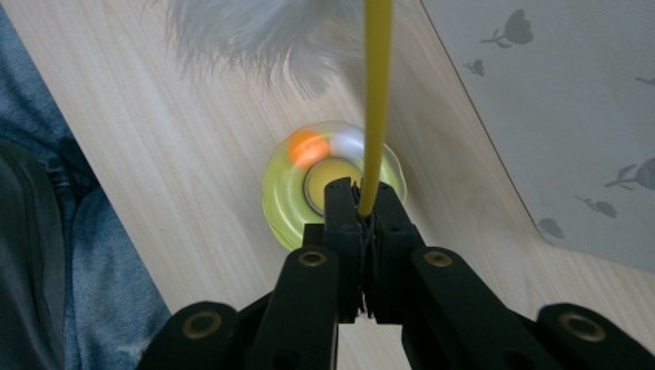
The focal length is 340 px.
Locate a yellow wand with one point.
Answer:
(377,99)

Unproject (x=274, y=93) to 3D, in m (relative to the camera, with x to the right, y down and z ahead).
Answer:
(-0.040, -0.070, 0.257)

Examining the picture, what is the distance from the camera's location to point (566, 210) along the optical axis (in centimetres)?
21.9

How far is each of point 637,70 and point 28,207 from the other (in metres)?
0.375

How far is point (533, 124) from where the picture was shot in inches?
8.10

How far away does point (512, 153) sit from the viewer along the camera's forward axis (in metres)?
0.241

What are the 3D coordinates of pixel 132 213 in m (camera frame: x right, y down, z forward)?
(-0.148, 0.022, 0.253)

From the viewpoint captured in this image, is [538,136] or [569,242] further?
[569,242]

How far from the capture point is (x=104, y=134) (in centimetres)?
25.2

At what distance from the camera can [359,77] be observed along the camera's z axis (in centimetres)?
26.0

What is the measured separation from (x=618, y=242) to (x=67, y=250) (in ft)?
1.284

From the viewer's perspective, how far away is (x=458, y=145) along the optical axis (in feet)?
0.866

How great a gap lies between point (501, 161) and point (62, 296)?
0.359 m

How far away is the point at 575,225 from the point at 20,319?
397 mm

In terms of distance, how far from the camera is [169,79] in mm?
254

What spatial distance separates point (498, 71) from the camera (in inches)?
8.34

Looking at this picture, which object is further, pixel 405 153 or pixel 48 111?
pixel 48 111

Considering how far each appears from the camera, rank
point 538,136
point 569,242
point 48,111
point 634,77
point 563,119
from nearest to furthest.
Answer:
1. point 634,77
2. point 563,119
3. point 538,136
4. point 569,242
5. point 48,111
